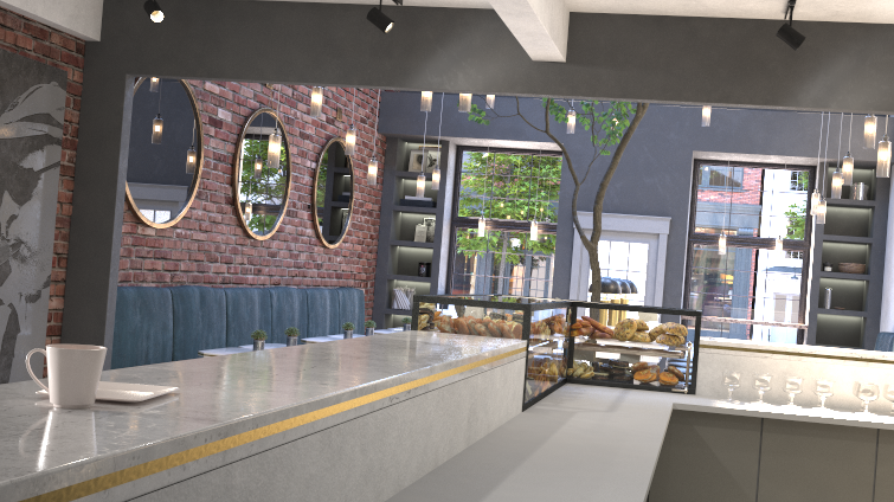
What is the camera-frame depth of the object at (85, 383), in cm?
177.6
